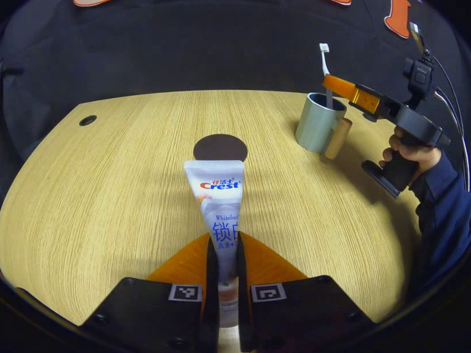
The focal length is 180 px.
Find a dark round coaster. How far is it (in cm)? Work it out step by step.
Pixel: (220, 147)
Edge pixels: (194, 146), (247, 148)
Apparent size = √((247 - 194)² + (148 - 146)²) = 53 px
Actual size ≈ 10.4 cm
Depth = focal length · actual size / apparent size = 180 · 10.4 / 53 = 35.3 cm
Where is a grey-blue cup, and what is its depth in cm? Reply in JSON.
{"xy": [319, 122], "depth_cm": 30.7}
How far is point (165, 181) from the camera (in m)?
0.287
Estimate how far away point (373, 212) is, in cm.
23.8
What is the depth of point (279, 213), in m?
0.249
